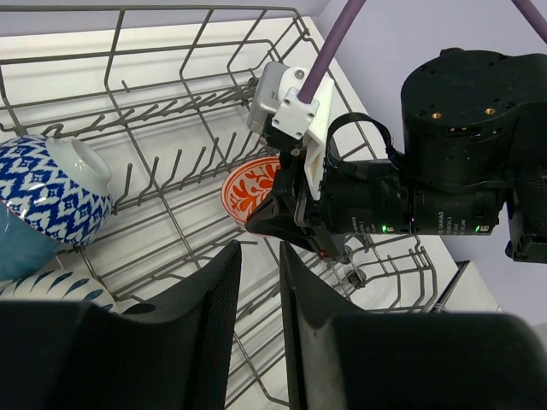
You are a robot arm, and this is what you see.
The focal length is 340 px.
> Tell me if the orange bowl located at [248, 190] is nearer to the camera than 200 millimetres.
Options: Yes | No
No
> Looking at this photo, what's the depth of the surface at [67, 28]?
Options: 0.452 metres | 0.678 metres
0.452 metres
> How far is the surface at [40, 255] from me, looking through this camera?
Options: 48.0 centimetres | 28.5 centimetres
28.5 centimetres
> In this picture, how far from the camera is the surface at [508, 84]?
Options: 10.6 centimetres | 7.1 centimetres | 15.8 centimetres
15.8 centimetres
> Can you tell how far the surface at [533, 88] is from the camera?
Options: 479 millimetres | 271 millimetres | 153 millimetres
153 millimetres
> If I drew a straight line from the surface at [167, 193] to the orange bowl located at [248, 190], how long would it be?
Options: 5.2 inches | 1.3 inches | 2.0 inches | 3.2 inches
5.2 inches
